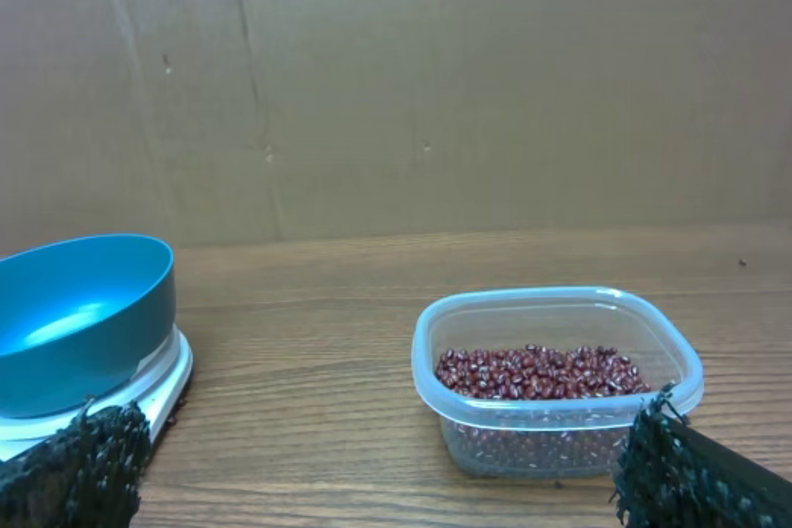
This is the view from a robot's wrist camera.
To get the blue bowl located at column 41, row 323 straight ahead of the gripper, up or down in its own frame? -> Move down.
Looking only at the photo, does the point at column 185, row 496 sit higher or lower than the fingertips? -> In the photo, the point at column 185, row 496 appears lower than the fingertips.
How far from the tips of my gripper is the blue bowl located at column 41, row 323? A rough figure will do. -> About 41 cm straight-line.
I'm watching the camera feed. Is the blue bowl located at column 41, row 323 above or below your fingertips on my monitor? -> In the photo, the blue bowl located at column 41, row 323 is above the fingertips.
